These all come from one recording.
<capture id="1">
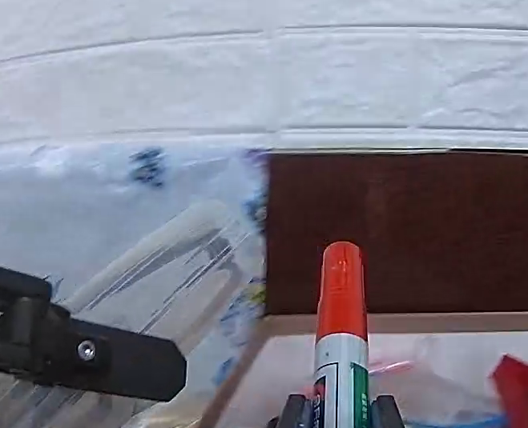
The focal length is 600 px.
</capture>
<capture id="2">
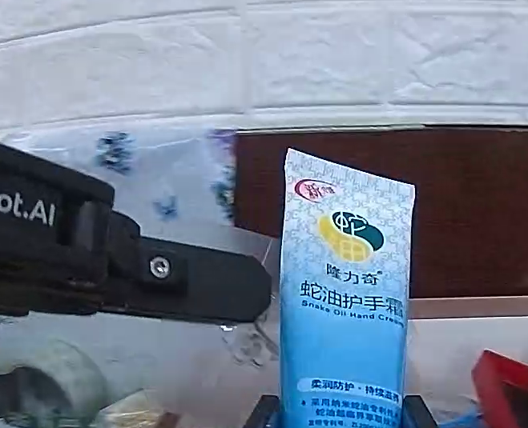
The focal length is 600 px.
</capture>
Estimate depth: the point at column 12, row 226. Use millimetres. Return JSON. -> {"answer_mm": 107}
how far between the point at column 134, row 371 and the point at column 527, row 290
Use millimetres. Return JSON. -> {"answer_mm": 307}
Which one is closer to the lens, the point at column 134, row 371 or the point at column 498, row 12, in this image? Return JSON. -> {"answer": "point at column 498, row 12"}
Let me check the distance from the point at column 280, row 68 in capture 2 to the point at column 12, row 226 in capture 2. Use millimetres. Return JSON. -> {"answer_mm": 334}
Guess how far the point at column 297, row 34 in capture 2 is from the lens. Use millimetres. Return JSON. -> {"answer_mm": 410}
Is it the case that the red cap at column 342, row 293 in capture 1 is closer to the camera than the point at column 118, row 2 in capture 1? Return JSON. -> {"answer": true}
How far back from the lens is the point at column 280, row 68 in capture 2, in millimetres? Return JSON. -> {"answer_mm": 419}
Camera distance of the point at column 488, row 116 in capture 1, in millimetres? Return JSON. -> {"answer_mm": 407}
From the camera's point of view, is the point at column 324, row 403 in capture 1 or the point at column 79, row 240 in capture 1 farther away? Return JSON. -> {"answer": "point at column 79, row 240 in capture 1"}
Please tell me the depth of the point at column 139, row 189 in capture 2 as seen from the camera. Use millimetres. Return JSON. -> {"answer_mm": 428}
